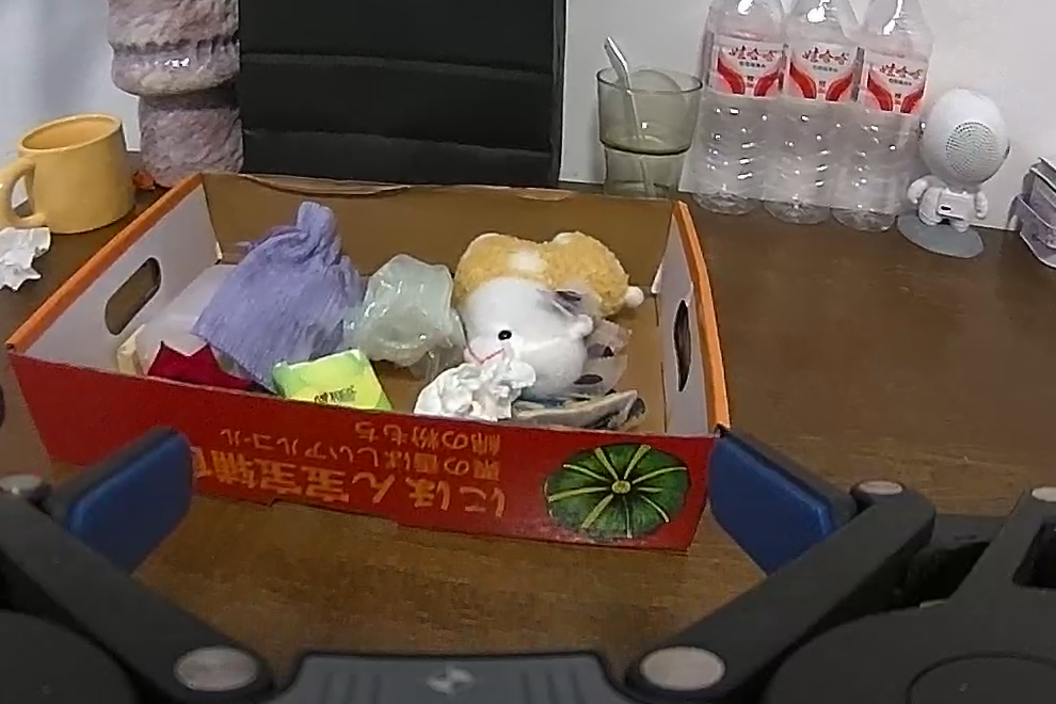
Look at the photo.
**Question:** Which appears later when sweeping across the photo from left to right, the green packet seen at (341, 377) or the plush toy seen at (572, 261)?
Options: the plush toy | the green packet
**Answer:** the plush toy

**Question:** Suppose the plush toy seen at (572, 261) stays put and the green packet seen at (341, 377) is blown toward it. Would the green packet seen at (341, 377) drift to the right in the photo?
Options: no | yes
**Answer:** yes

